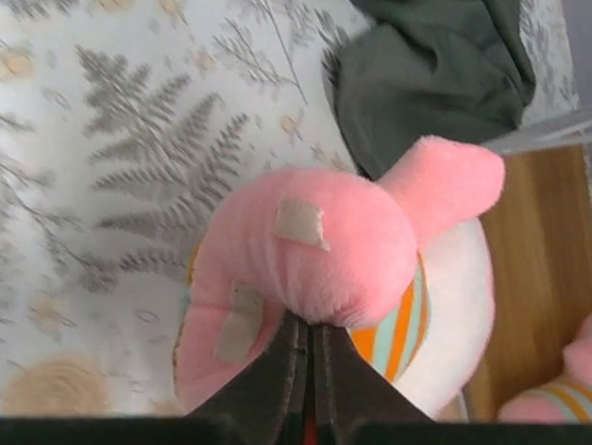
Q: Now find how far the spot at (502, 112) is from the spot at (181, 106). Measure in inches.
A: 9.3 in
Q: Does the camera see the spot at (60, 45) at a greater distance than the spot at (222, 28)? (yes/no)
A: no
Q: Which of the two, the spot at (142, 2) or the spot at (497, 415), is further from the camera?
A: the spot at (497, 415)
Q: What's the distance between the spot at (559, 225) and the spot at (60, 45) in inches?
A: 15.0 in
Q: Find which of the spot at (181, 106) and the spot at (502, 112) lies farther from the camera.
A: the spot at (502, 112)
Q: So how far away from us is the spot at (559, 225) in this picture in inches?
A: 17.9 in
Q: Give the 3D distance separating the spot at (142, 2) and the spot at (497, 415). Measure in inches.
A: 14.0 in
